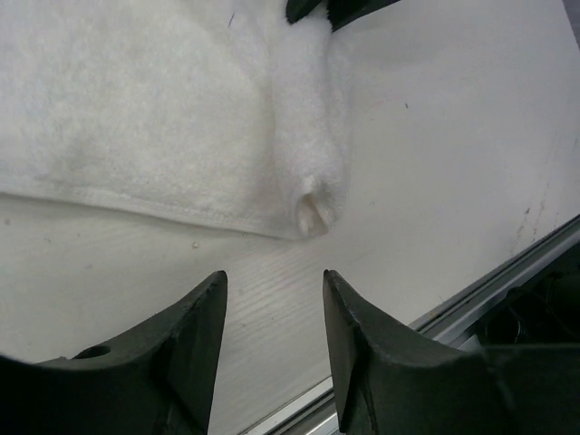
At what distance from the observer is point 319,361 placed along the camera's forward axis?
0.235 m

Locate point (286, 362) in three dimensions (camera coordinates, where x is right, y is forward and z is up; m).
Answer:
(-0.006, 0.226, -0.091)

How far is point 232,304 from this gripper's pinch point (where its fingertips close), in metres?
0.080

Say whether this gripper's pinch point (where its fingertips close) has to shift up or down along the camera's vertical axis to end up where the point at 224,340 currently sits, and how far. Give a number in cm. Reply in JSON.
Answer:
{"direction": "down", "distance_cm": 4.8}

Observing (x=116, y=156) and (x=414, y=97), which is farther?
(x=414, y=97)

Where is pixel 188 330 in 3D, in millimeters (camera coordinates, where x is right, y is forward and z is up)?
(-28, 93, -29)

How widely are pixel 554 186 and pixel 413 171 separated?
0.190 meters

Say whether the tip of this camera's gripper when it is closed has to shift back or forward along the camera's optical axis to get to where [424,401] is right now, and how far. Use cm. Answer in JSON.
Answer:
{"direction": "back", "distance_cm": 9.8}

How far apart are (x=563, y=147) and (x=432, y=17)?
0.678 feet

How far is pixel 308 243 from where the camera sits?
0.799ft

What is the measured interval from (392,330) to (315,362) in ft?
0.531

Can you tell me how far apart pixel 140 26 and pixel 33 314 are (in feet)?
0.579

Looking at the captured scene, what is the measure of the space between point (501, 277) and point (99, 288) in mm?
318

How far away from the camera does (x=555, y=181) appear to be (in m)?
0.369

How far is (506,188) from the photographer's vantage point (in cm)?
33.6

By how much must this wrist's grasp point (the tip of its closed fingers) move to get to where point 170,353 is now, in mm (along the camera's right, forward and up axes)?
(-20, -69, -6)

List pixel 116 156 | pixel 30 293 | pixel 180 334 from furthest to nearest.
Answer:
pixel 116 156 → pixel 30 293 → pixel 180 334

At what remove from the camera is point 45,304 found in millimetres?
178

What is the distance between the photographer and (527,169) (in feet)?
1.159

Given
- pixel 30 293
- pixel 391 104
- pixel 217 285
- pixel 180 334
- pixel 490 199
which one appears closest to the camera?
pixel 180 334

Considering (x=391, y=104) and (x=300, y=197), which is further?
(x=391, y=104)

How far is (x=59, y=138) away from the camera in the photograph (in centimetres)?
19.0

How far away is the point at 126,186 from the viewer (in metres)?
0.201

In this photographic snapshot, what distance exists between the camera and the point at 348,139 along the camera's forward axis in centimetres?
26.6

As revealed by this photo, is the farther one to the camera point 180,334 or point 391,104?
point 391,104

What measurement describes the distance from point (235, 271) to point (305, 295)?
5.1cm

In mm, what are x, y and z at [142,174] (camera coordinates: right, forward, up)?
(-90, 206, 27)
